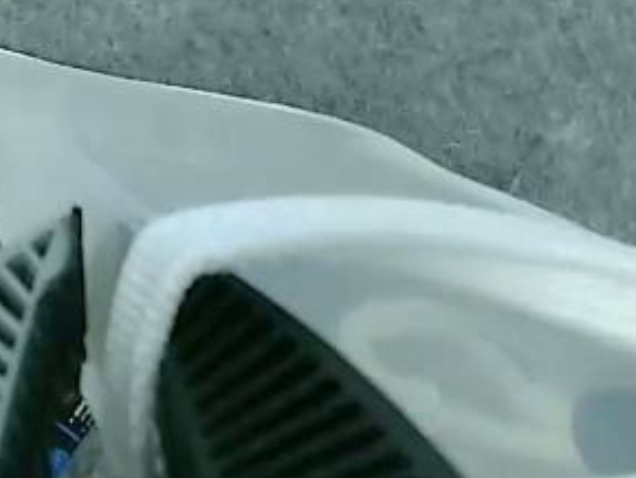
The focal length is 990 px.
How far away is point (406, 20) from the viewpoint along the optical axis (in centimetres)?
34.5

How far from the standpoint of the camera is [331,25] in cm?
33.4

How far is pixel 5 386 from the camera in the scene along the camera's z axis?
0.331 feet

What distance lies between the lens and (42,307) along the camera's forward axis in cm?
11.7

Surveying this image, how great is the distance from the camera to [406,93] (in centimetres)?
34.4

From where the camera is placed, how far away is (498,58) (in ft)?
1.18

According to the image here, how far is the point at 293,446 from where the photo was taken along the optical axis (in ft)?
0.31

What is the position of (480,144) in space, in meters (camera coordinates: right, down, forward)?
(0.056, -0.033, 0.354)

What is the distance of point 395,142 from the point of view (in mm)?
335

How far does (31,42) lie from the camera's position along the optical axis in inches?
11.50
